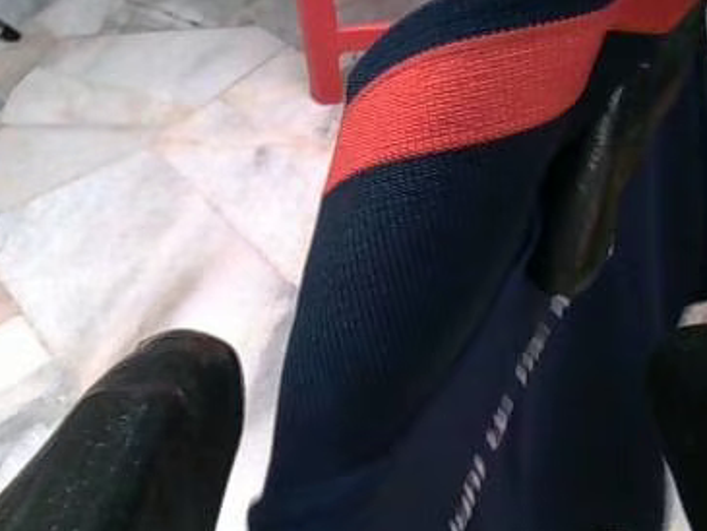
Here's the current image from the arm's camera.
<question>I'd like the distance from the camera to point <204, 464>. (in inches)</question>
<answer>About 3.3 in from the camera.</answer>
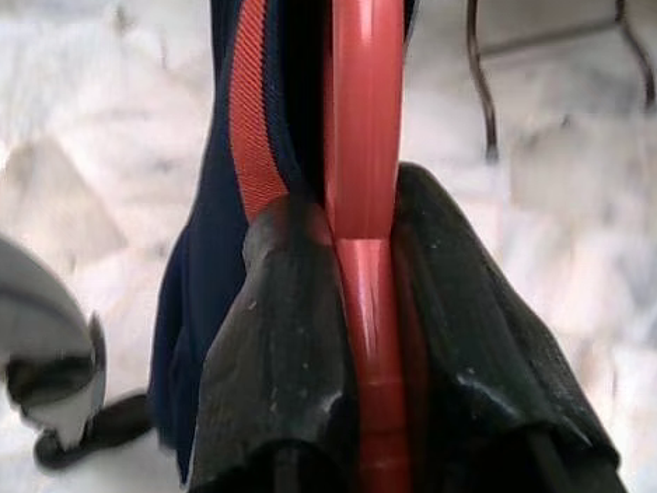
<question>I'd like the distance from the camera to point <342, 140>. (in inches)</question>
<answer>About 2.8 in from the camera.</answer>
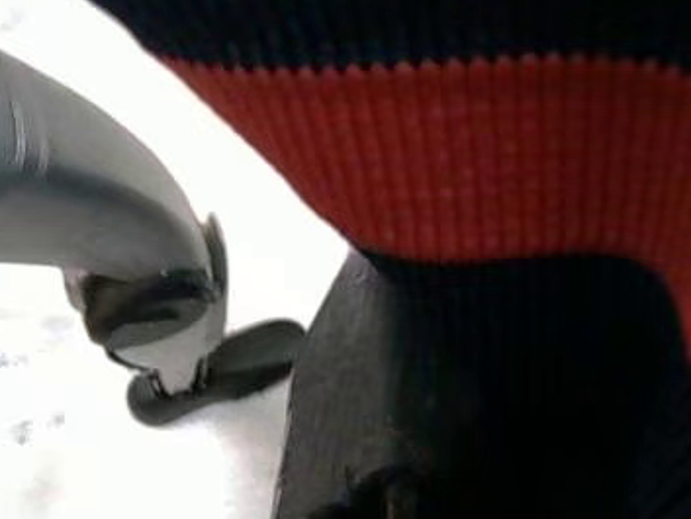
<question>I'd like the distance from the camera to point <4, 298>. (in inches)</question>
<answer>About 34.3 in from the camera.</answer>
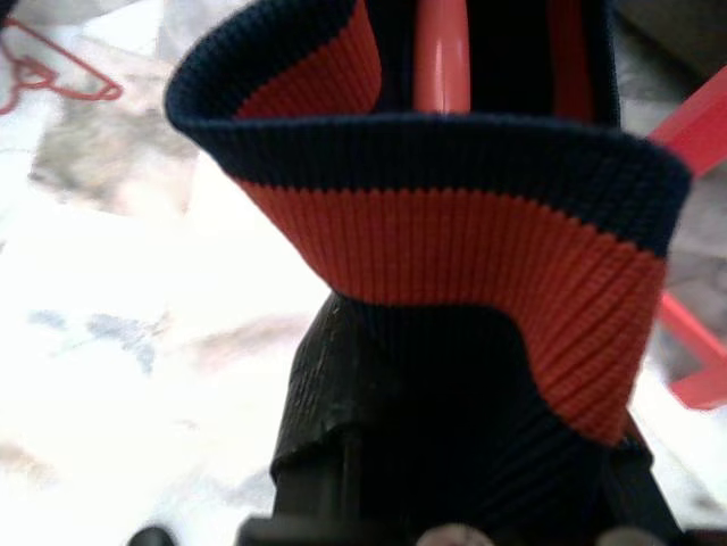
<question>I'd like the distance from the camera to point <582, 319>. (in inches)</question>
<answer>About 2.4 in from the camera.</answer>
